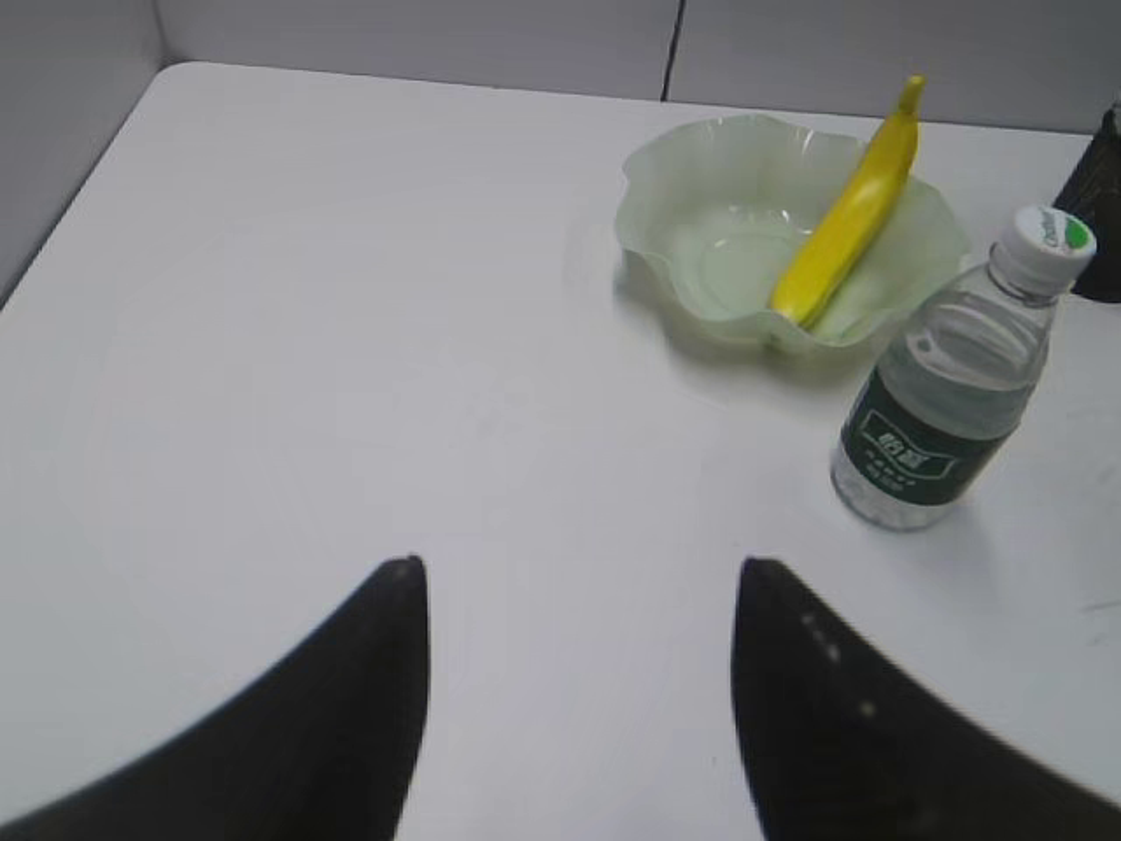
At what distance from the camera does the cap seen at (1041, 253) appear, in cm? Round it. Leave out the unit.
32
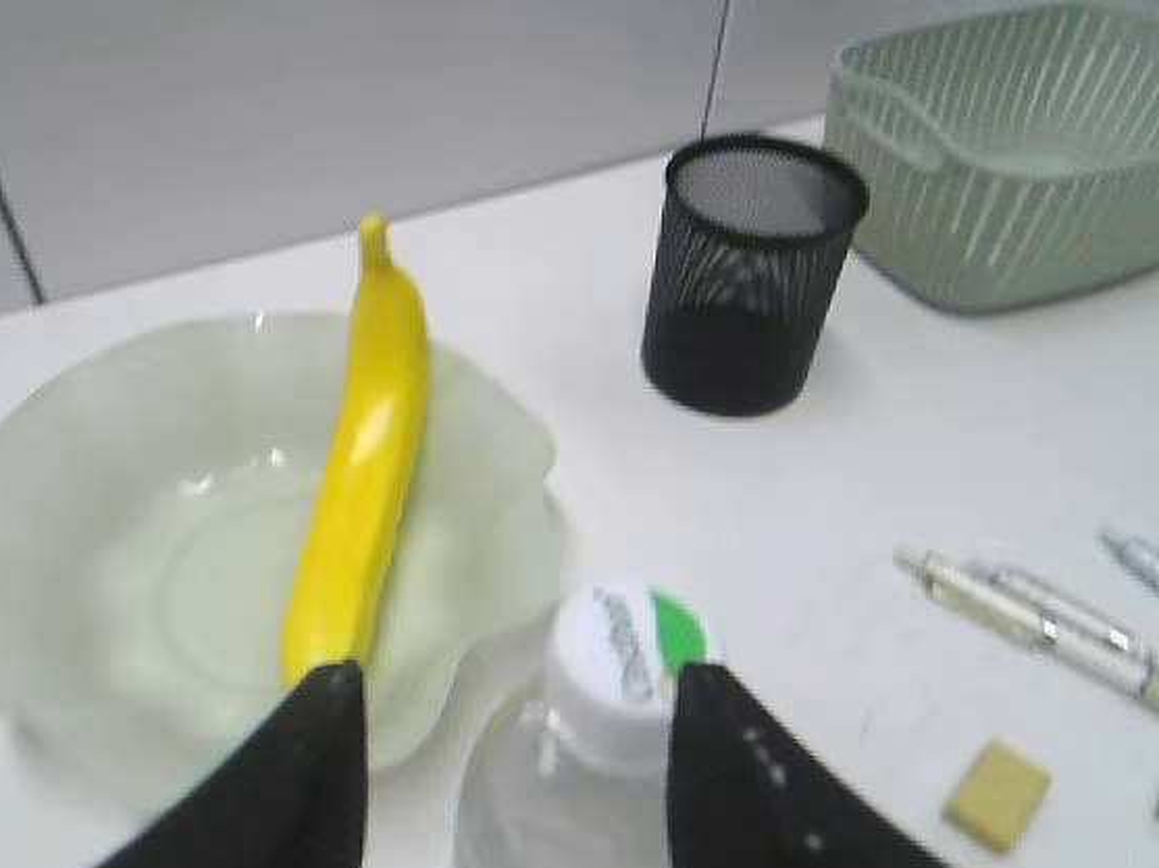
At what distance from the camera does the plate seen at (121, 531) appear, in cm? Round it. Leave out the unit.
40
